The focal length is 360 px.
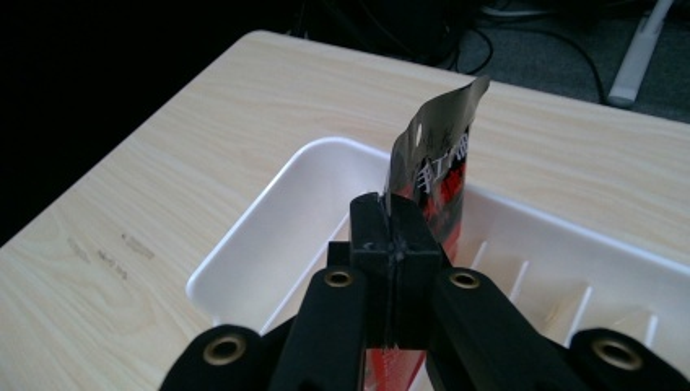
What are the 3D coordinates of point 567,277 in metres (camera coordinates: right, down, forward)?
(0.114, 0.042, 0.179)

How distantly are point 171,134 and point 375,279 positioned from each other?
39.4 centimetres

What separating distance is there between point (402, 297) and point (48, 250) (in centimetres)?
40.3

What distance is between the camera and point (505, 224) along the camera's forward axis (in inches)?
7.06

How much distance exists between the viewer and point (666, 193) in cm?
25.1

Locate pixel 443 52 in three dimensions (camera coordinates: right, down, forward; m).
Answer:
(0.368, -0.528, 1.310)

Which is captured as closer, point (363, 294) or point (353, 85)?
point (363, 294)

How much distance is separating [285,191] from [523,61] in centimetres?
132.5

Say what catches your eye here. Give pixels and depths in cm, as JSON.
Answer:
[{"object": "white tray", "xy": [277, 212], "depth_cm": 21.6}]

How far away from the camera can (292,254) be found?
238 millimetres

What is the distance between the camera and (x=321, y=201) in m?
0.246

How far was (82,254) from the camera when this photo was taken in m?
0.330

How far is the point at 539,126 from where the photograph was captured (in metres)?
0.304

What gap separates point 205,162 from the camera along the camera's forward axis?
365mm

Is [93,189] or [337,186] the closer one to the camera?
[337,186]

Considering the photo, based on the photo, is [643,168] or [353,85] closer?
[643,168]

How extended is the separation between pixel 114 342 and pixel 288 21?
119.1 centimetres

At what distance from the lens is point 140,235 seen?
1.078 ft
